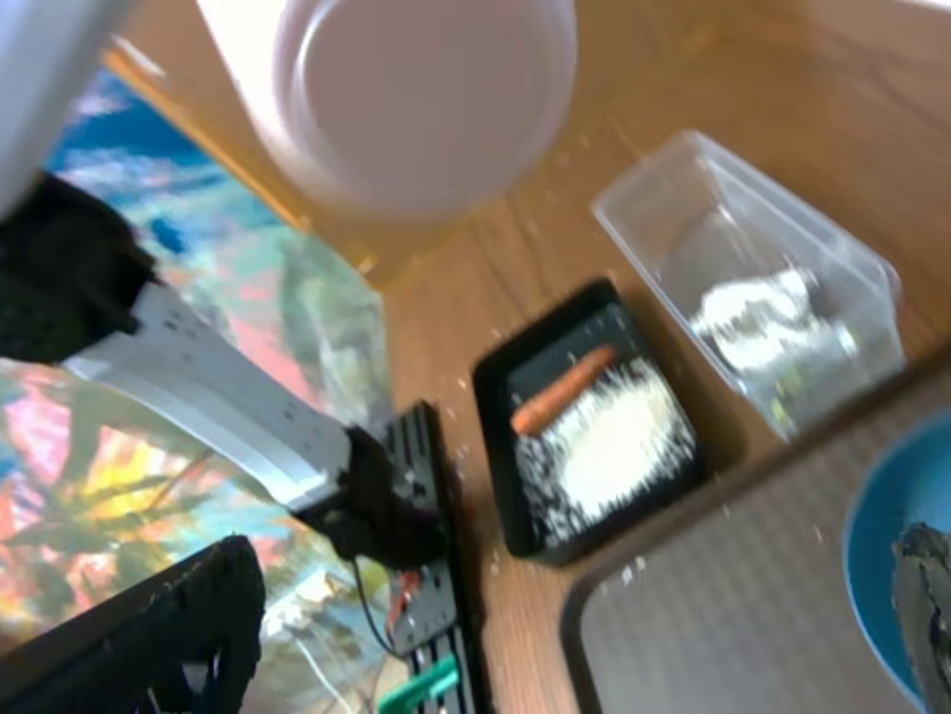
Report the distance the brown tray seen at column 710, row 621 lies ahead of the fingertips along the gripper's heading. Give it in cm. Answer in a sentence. In the gripper's forward direction, the gap from the tips to the brown tray seen at column 710, row 621 measures 25.9 cm.
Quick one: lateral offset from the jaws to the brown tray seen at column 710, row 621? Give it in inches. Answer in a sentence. The lateral move that lines the hand up with the brown tray seen at column 710, row 621 is 3.9 in right.
